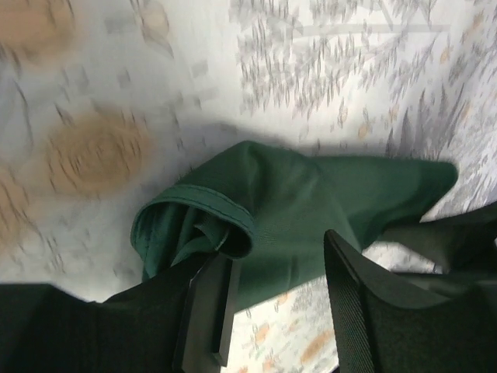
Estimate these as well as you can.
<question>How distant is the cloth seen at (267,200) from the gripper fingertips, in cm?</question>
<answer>1.6 cm</answer>
